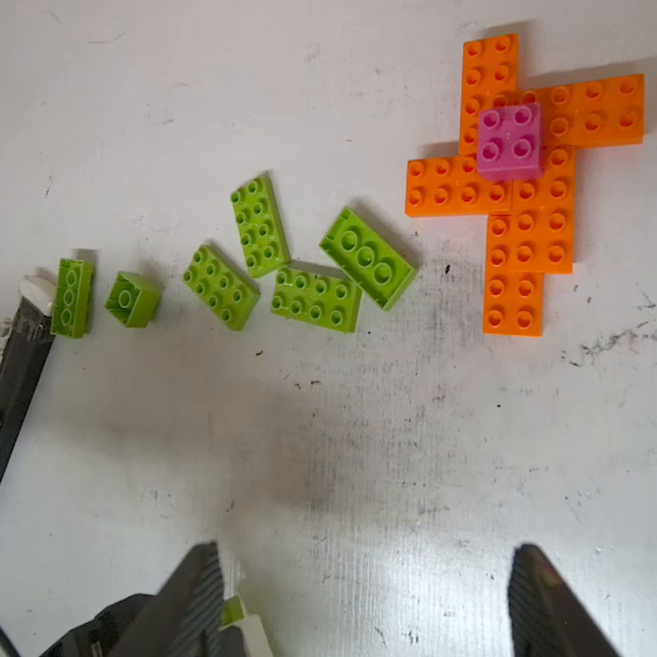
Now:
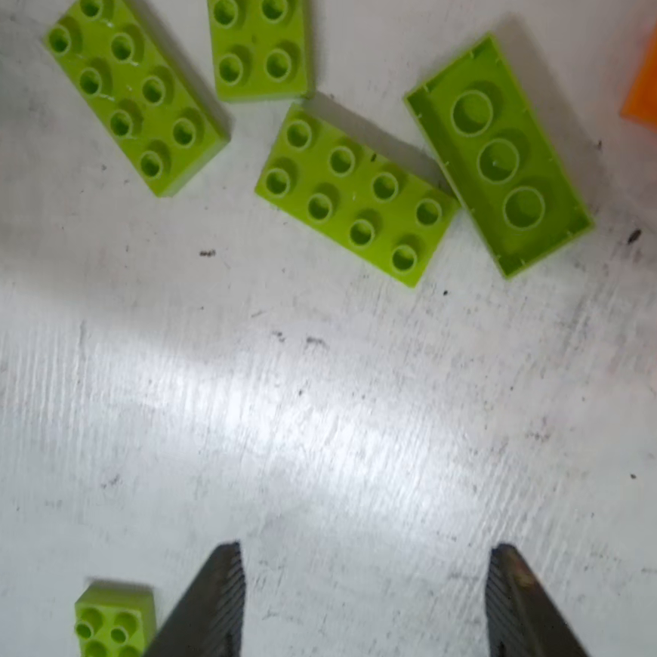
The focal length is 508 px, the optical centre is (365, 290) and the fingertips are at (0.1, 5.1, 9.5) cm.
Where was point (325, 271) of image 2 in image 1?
[312, 342]
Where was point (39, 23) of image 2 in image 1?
[181, 274]
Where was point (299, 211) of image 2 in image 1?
[287, 312]
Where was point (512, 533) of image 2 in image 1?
[445, 468]
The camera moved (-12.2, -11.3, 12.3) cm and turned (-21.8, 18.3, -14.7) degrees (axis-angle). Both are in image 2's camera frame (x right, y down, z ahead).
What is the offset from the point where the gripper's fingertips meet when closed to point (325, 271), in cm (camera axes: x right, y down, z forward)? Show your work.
Match in image 1: (312, 342)
Lens distortion: small
With the camera's turn undone = (312, 342) rotated by (21.8, -18.3, 14.7) degrees = (143, 100)
Shift in x = 143 − 325 = -182 px
Pixels from centre = 143 − 365 = -222 px
Depth = (focal length × move right − pixels from centre × move ahead) ÷ shift = (508 × (-12.2) − (-222) × 12.3) ÷ (-182) = (-6197.6 − (-2730.6)) ÷ (-182) = -3467 ÷ (-182) = 19.0 cm
Right of the camera = (x − centre x) × depth ÷ focal length = (325 − 365) × 19.0 ÷ 508 = -1.5 cm
Down from the camera = (y − centre y) × depth ÷ focal length = (271 − 290) × 19.0 ÷ 508 = -0.7 cm
From the fingertips = (right, down, depth) − fingertips = (-1.5, -0.7, 19.0) − (0.1, 5.1, 9.5) = (-1.6, -5.8, 9.5) cm
Would closing now pinch that exact spot? no
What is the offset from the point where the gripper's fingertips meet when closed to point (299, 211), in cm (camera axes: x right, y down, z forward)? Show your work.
Match in image 1: (287, 312)
Lens distortion: small
With the camera's turn undone = (287, 312) rotated by (21.8, -18.3, 14.7) degrees = (117, 54)
Shift in x = 117 − 299 = -182 px
Pixels from centre = 117 − 365 = -248 px
Depth = (focal length × move right − pixels from centre × move ahead) ÷ shift = (508 × (-12.2) − (-248) × 12.3) ÷ (-182) = (-6197.6 − (-3050.4)) ÷ (-182) = -3147.2 ÷ (-182) = 17.3 cm
Right of the camera ≈ -2.3 cm
Down from the camera ≈ -2.5 cm
From the fingertips = (right, down, depth) − fingertips = (-2.3, -2.5, 17.3) − (0.1, 5.1, 9.5) = (-2.4, -7.6, 7.8) cm
Would closing now pinch that exact spot? no
